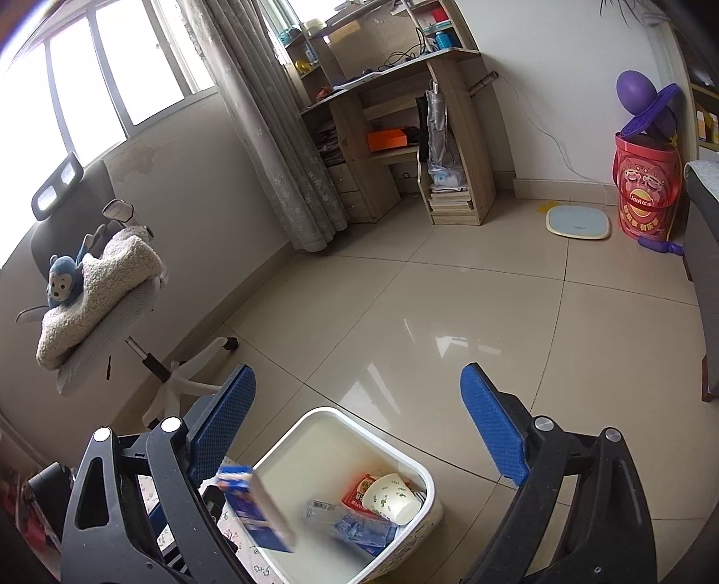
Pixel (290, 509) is 6.4 inches above the floor.
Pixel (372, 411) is 0.0 inches above the floor.
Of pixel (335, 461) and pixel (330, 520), pixel (335, 461) is higher.
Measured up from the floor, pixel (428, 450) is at 0.0 inches.
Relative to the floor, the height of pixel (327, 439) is 8.8 inches.
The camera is 22.6 inches above the floor.
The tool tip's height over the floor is 18.7 inches.
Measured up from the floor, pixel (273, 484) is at 9.2 inches.
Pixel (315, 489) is 5.9 inches above the floor.
